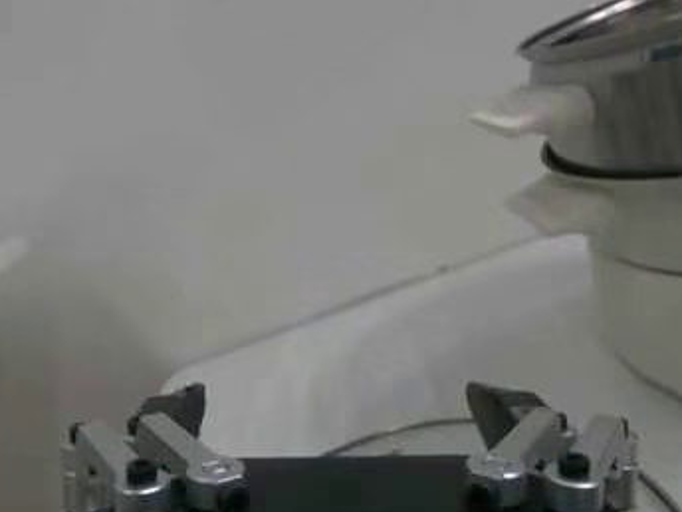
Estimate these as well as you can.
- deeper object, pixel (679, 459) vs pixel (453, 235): pixel (453, 235)
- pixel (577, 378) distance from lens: 44.9 cm
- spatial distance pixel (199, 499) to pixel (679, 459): 29.2 cm
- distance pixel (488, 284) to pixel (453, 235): 8.5 cm
